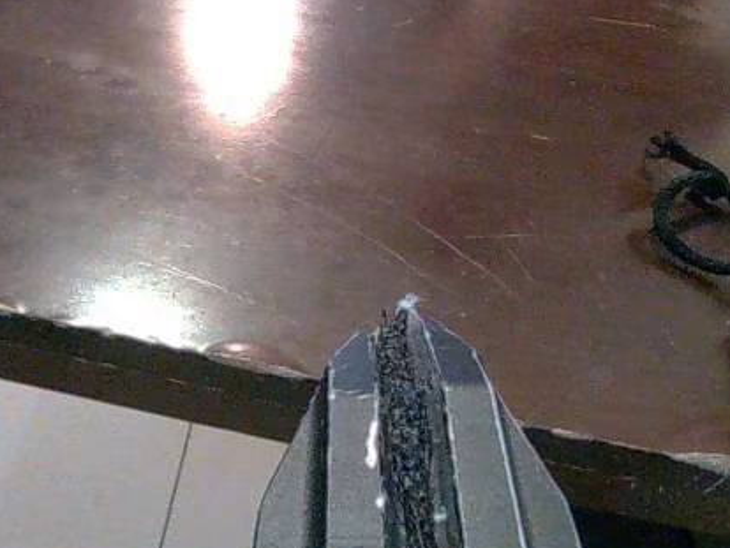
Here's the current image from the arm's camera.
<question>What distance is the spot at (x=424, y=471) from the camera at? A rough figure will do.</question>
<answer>8 cm.</answer>
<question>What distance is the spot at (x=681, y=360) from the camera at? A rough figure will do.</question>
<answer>23 cm.</answer>
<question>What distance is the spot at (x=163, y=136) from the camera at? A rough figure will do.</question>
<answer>24 cm.</answer>
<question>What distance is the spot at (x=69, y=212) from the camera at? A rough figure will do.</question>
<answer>21 cm.</answer>
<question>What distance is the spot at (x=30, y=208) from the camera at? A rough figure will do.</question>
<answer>21 cm.</answer>
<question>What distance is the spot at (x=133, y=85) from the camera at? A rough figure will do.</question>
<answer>26 cm.</answer>
